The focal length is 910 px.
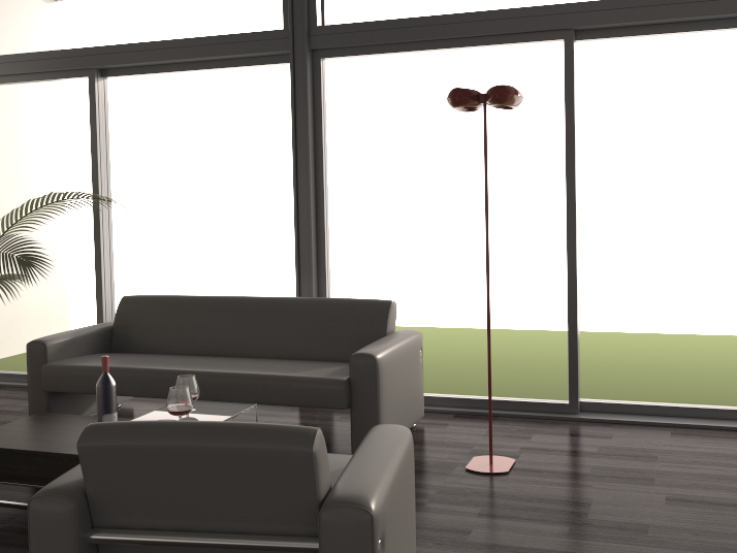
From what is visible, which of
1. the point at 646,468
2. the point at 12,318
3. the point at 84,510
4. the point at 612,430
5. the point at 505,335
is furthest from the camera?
the point at 505,335

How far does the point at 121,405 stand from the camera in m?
5.87

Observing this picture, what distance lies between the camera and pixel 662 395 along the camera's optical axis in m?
5.83

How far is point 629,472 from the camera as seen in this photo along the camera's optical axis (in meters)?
4.28

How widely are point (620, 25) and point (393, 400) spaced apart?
2.43 m

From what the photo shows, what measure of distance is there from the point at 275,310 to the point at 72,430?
4.80 feet

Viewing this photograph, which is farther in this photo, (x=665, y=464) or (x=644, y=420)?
(x=644, y=420)

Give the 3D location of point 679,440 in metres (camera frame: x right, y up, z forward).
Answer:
(1.61, -0.85, 4.80)

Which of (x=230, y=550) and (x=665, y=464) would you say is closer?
(x=230, y=550)

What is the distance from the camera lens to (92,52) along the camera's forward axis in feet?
20.1

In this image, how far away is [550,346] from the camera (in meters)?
7.77

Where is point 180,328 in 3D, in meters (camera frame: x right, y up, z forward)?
(-1.13, -0.31, 5.51)

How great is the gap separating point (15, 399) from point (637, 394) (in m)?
4.07

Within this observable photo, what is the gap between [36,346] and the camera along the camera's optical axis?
16.8 feet

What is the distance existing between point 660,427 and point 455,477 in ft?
4.71

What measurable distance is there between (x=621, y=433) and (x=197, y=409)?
2.27 meters

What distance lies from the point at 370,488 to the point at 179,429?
1.71 feet

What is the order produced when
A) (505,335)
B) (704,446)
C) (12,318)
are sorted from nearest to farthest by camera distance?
(704,446) → (12,318) → (505,335)

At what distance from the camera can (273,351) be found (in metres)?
5.29

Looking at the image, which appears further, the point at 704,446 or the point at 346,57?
the point at 346,57

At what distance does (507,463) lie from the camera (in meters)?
4.41

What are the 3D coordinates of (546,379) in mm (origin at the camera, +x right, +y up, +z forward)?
(1238, -712, 6413)

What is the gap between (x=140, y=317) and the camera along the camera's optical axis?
5624mm
